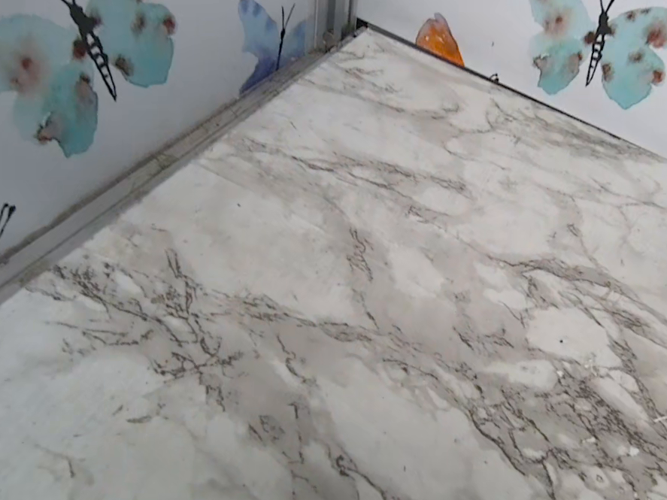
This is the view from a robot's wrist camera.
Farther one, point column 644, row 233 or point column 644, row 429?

Point column 644, row 233.

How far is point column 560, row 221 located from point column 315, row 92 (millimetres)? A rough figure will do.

Roughly 223 millimeters.

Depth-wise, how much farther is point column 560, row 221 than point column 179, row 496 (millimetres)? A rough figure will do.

Roughly 125 millimeters.

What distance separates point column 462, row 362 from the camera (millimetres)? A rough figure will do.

Roughly 271 millimeters.

